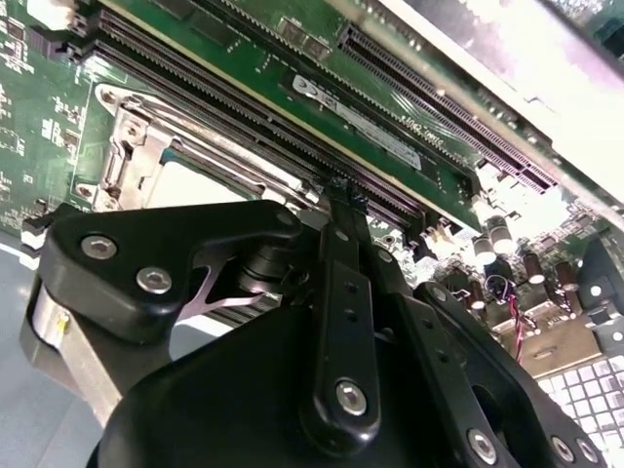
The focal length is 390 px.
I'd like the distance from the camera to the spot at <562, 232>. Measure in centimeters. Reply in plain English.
In camera coordinates, the spot at <562, 232> has a depth of 15.8 centimetres.
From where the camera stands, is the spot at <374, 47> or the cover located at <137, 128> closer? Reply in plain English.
In the comparison between the spot at <374, 47> and the cover located at <137, 128>, the closer to the camera is the spot at <374, 47>.
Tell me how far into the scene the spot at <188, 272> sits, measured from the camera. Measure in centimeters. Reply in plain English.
Along the camera's viewing axis, the spot at <188, 272> is 7.8 centimetres out.
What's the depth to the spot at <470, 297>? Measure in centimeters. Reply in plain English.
Along the camera's viewing axis, the spot at <470, 297> is 18.1 centimetres out.
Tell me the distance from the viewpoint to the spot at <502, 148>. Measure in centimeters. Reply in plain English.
Measured from the camera, the spot at <502, 148> is 12.3 centimetres away.
